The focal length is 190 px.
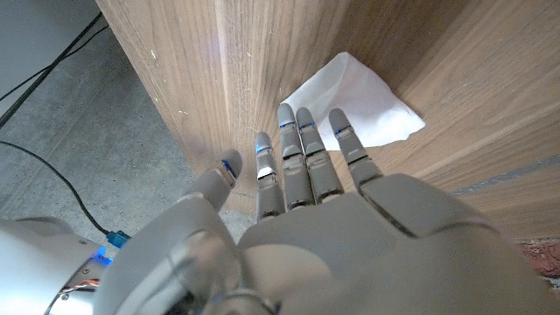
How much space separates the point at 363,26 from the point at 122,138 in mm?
867

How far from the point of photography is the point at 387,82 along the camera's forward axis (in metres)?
0.17

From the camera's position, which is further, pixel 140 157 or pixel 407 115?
pixel 140 157

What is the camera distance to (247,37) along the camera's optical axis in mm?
164

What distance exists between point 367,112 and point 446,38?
0.07 m

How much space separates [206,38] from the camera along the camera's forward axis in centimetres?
17.4

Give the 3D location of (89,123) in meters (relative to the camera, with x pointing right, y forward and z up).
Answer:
(-0.676, 0.708, 0.129)

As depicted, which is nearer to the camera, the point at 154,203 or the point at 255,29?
the point at 255,29

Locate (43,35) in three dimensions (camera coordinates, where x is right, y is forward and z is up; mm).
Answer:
(-722, 606, 362)

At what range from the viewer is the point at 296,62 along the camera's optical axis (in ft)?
0.57

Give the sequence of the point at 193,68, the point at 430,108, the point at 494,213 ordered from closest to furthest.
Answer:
the point at 430,108, the point at 193,68, the point at 494,213

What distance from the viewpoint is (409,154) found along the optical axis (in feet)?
0.82

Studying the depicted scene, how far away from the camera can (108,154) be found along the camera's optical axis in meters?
0.70

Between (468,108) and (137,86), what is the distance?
100.3 centimetres

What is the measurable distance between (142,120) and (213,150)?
59.9 centimetres

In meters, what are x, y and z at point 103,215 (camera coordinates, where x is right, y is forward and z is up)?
(-0.558, 0.632, -0.159)

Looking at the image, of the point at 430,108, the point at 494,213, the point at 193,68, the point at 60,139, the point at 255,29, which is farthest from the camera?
the point at 60,139

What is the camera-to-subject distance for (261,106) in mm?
231

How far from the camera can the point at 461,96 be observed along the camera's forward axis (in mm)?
168

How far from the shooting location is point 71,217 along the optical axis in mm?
630

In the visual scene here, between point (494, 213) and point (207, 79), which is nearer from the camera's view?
point (207, 79)

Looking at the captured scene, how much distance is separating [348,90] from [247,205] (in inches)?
21.15

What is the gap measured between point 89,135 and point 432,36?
958mm
